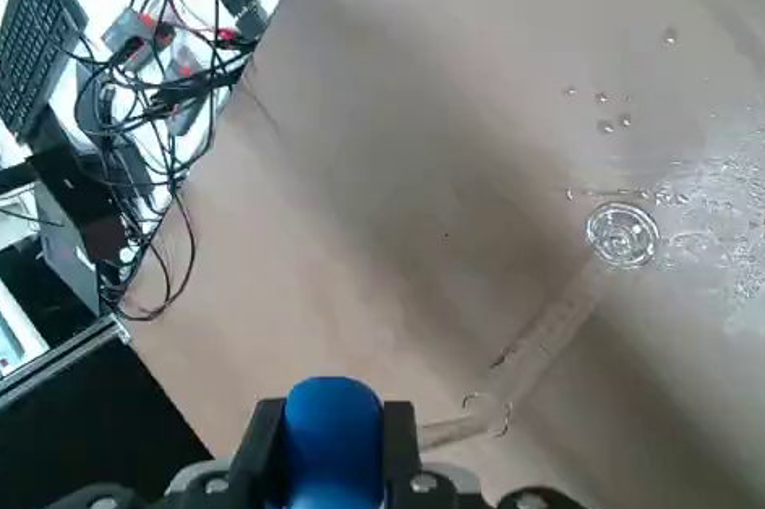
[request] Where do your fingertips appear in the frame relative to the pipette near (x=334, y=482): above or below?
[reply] above
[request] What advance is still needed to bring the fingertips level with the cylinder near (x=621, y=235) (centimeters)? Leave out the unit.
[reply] 37.5
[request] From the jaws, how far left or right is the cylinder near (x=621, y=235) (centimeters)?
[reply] right 21.7
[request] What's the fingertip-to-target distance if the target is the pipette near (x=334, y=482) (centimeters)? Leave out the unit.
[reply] 2.6
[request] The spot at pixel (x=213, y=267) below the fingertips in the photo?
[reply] no
